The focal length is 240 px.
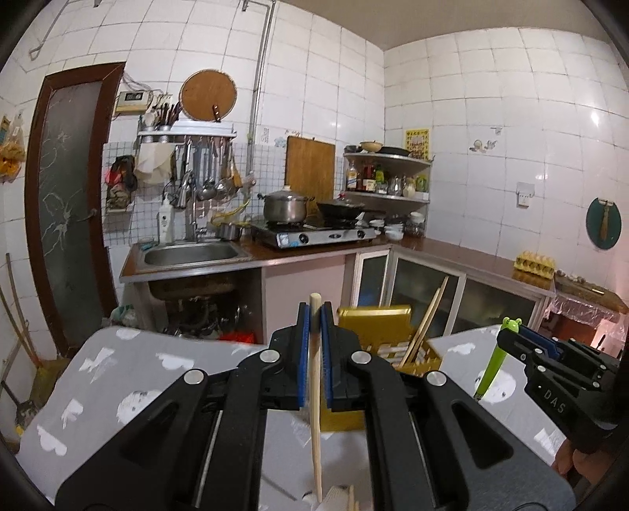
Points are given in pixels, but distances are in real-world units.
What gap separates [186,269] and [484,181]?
6.447 ft

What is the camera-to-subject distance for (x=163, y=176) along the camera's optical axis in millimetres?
1068

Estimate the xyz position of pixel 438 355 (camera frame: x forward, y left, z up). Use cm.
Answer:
(26.1, -15.9, -13.4)

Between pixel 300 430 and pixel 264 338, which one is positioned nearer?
pixel 300 430

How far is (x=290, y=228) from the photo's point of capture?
1.29m

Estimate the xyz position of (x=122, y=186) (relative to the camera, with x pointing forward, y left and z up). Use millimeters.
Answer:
(947, 1005, 333)

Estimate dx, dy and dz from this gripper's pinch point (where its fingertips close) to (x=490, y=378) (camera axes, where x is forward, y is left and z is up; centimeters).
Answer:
(2.8, -16.4, -8.5)

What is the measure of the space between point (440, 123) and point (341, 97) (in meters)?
0.87

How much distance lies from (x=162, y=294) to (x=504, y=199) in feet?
7.05

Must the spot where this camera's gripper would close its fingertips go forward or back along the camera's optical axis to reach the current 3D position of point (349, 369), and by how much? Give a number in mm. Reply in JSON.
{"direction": "back", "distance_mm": 54}

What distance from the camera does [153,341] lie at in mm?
398

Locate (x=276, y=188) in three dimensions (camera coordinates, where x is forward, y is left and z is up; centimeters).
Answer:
(162.5, 26.2, 42.4)

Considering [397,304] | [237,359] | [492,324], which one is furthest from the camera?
[397,304]

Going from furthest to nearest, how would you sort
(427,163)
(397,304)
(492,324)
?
(427,163)
(397,304)
(492,324)

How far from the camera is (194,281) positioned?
94.3 centimetres

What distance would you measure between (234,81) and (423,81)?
5.401ft

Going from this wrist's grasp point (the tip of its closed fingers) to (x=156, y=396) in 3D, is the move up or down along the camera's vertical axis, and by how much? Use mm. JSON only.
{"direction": "down", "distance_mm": 196}

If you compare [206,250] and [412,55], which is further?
[412,55]

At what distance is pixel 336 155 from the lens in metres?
1.86

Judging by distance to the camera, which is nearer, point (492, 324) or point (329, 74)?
point (492, 324)

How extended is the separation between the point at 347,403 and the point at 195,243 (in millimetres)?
1343

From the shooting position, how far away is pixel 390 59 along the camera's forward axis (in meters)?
1.86

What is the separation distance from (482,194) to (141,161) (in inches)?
86.72

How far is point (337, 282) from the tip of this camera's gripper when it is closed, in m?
1.32

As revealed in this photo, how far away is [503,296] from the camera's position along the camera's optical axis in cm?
100.7

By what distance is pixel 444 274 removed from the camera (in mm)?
1281

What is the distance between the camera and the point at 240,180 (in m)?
1.39
